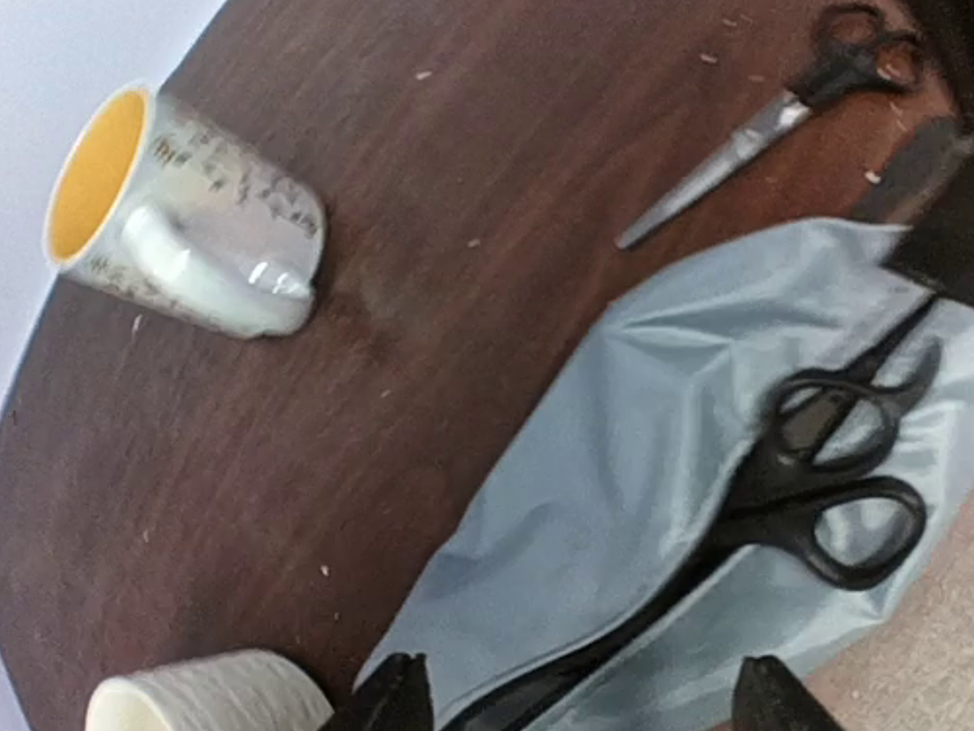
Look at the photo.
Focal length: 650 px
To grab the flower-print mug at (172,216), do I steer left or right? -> The lateral correction needed for the flower-print mug at (172,216) is to the left.
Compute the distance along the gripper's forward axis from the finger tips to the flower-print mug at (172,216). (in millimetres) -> The forward distance from the fingertips along the approach axis to the flower-print mug at (172,216) is 158 mm.
